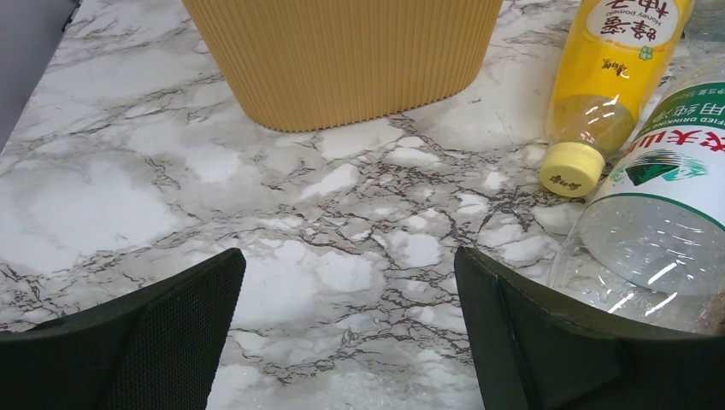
hey which is further back, the spot at 476,150 or the spot at 237,353 Answer: The spot at 476,150
hey which is further back, the spot at 397,105 or the spot at 408,258 Answer: The spot at 397,105
hey which is further back, the spot at 131,204 or the spot at 533,370 Answer: The spot at 131,204
the camera and the spot at 73,26 less than 0.6 meters apart? Answer yes or no. Answer: Yes
how far away is the spot at 237,353 from the spot at 476,150
Round it. Answer: 0.19 meters
How far off is the spot at 131,204 from the spot at 397,105? Round it. Answer: 0.19 meters
How far does the spot at 533,370 sit from the spot at 73,26? Round it. Answer: 0.48 meters
